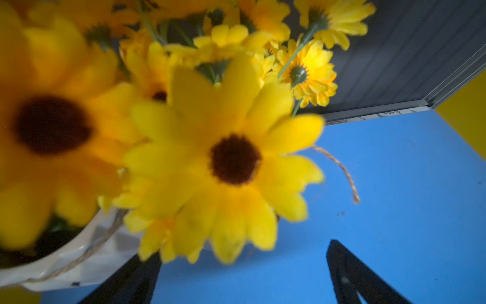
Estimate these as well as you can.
Which side of the image, left or right, is farther from the bloom located at (340, 16)? left
Answer true or false: in the wrist camera view, the gripper is to the right of the bloom located at (340, 16). false
